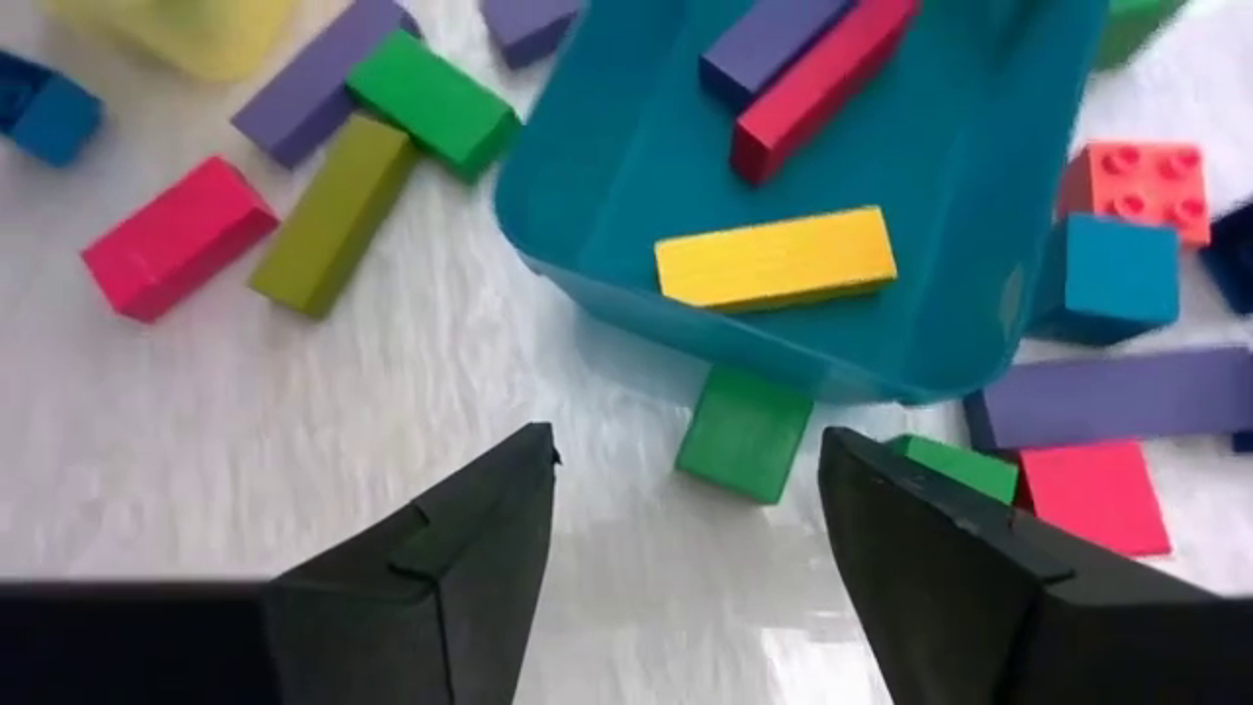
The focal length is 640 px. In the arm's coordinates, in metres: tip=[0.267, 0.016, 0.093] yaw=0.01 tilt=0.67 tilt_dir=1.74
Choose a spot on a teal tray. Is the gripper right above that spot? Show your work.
Teal tray: at (940, 255)
Spot straight below the gripper: (700, 502)
Error right in the image ≈ 0.081 m
Error up in the image ≈ 0.078 m
Image right, in the arm's axes = (cos(yaw), sin(yaw)) = (cos(0.01), sin(0.01)) = (1.000, 0.010)
Image up, in the arm's axes = (-sin(yaw), cos(yaw)) = (-0.010, 1.000)
Move = error right · image right + error up · image up = 0.081 · (1.000, 0.010) + 0.078 · (-0.010, 1.000) = (0.080, 0.079) m
New position = tip + move = (0.267, 0.016) + (0.080, 0.079) = (0.347, 0.095) m
Length of the move = √(0.080² + 0.079²) = 0.112 m
Lined up (within 0.02 m)? 0.112 ≥ 0.02, so no
